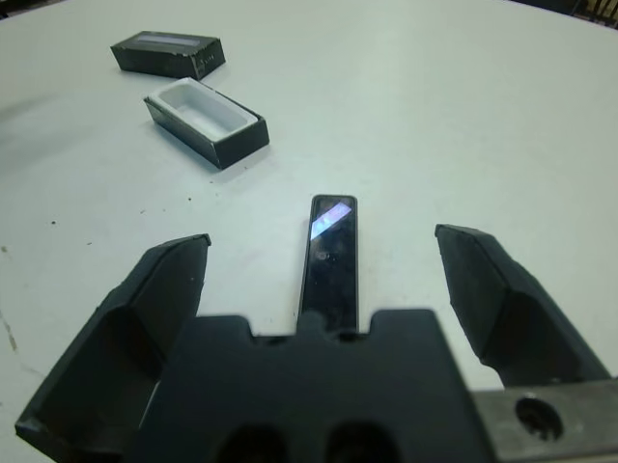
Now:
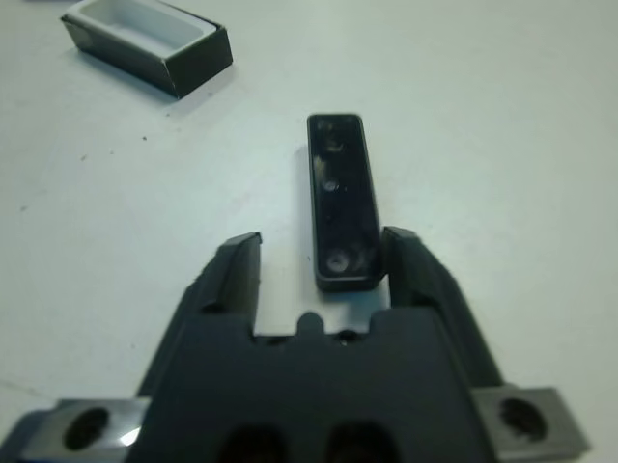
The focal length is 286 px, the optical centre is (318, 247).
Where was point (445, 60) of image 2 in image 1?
[448, 150]
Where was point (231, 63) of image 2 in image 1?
[267, 143]
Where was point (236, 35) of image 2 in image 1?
[276, 120]
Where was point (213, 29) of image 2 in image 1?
[255, 120]
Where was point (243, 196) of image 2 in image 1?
[254, 254]
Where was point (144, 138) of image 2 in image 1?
[189, 199]
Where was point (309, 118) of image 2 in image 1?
[314, 197]
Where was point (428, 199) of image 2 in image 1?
[408, 274]
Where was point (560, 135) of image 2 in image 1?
[547, 226]
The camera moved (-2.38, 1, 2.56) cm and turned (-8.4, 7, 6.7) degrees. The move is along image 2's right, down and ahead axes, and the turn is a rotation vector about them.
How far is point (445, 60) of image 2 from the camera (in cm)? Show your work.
In image 1: (448, 150)
Lens distortion: small
Corrected for the turn = (448, 150) rotated by (8.4, -7, -6.7) degrees = (400, 93)
Disparity in x = 400 - 445 = -45 px
Pixels from centre = 400 - 318 = 82 px
Depth = (focal length * move right - pixels from centre * move ahead) / disparity = (286 * (-2.38) - 82 * 2.56) / (-45) = (-680.68 - 209.92) / (-45) = -890.6 / (-45) = 19.8 cm
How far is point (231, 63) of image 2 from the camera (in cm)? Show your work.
In image 1: (267, 143)
Lens distortion: small
Corrected for the turn = (267, 143) rotated by (8.4, -7, -6.7) degrees = (209, 98)
Disparity in y = 98 - 63 = 35 px
Pixels from centre = 98 - 247 = -149 px
Depth = (focal length * move down - pixels from centre * move ahead) / disparity = (286 * 1 - (-149) * 2.56) / 35 = (286 - (-381.44)) / 35 = 667.44 / 35 = 19.1 cm
